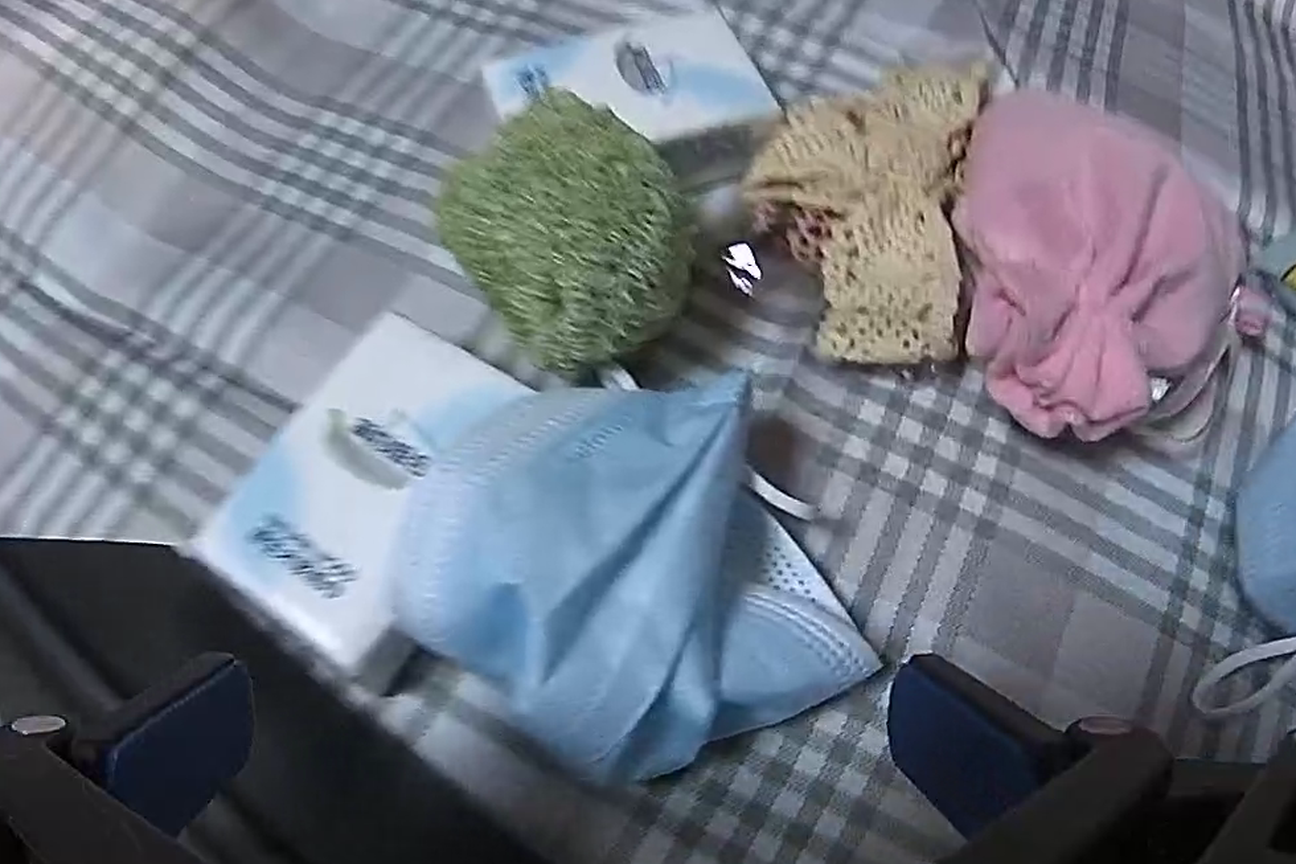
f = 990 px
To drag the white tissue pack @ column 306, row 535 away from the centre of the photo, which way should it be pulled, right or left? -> Left
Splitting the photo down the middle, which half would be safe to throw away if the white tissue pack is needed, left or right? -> Right
